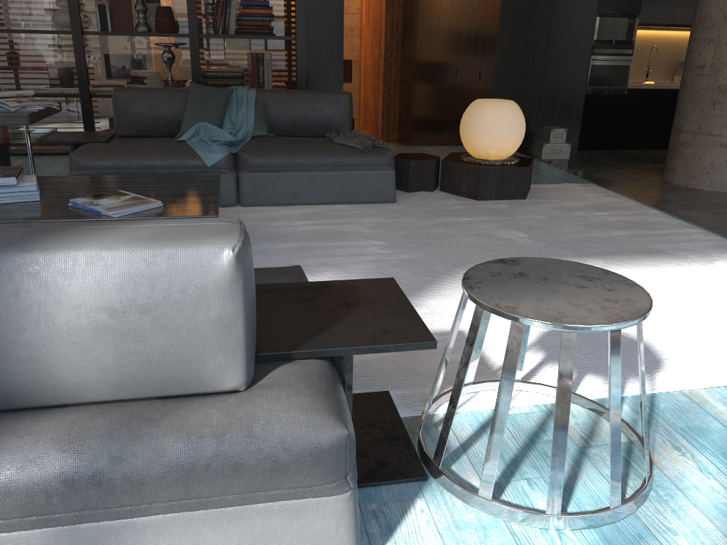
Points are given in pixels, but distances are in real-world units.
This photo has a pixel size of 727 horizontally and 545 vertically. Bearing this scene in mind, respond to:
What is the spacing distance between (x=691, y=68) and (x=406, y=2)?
3969 mm

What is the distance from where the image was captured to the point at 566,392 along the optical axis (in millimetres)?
1383

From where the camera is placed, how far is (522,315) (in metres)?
1.38

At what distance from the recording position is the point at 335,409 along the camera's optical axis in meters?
1.23

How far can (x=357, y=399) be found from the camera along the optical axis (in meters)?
1.91

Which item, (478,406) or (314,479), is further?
(478,406)

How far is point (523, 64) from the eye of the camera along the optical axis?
242 inches

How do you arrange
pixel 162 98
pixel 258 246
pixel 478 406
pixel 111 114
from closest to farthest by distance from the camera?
pixel 478 406 → pixel 258 246 → pixel 162 98 → pixel 111 114

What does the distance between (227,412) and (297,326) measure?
0.37 meters

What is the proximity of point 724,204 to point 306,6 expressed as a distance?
4.58 metres

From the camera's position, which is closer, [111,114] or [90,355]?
[90,355]

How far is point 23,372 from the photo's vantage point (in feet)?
3.72

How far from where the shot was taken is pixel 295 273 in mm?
1915

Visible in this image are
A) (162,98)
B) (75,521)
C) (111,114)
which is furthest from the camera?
(111,114)

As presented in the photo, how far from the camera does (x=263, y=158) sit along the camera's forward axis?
397cm

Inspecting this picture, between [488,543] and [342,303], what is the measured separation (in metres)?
0.66

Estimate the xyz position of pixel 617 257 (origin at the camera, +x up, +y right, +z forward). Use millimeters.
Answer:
(79, 1315, 3262)

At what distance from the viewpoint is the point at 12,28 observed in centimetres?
569

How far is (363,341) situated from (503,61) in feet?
17.5

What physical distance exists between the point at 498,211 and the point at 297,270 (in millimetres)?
2419

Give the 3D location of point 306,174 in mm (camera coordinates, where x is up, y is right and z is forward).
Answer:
(633, -368, 4055)

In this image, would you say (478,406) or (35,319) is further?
(478,406)

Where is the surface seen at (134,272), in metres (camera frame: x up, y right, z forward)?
(0.00, -0.41, 1.14)
